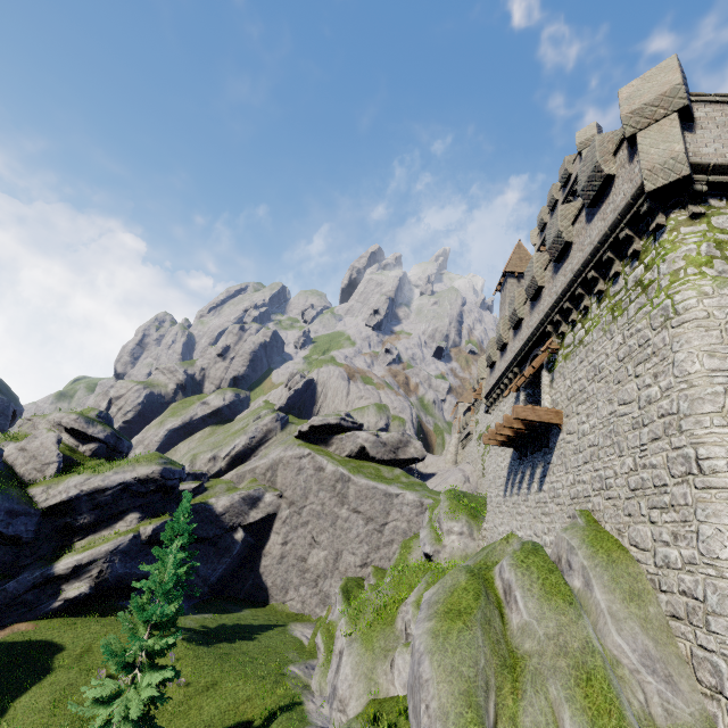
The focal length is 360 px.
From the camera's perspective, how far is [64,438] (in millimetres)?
39219

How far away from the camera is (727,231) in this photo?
8.68m

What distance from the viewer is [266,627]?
115 feet

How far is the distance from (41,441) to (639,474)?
4562 cm

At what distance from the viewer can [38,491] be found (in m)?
31.4

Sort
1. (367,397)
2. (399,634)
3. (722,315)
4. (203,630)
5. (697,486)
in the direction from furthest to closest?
(367,397) > (203,630) > (399,634) > (722,315) > (697,486)

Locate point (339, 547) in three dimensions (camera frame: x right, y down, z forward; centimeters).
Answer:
(-272, 2044, 4050)

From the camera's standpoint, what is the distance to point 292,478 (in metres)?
46.5

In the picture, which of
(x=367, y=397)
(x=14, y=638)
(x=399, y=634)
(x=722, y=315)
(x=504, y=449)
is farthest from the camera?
(x=367, y=397)

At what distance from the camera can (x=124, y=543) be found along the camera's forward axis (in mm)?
31641

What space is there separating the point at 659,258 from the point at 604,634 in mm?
8949

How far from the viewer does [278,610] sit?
40.6m

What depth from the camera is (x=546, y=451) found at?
15281 millimetres

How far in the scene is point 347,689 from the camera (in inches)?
622

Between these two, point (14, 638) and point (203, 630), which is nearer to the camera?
point (14, 638)

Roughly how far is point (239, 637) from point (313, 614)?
9.74 meters

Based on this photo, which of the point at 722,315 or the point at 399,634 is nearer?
the point at 722,315

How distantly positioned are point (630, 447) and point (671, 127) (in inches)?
327

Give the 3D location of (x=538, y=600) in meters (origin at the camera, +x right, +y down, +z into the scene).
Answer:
(3.64, 4.92, 7.59)

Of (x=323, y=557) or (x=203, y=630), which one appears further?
(x=323, y=557)

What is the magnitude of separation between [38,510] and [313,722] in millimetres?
27239

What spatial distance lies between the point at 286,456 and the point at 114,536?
20324 millimetres

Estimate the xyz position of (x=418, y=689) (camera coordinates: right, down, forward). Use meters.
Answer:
(1.00, 6.00, 6.71)
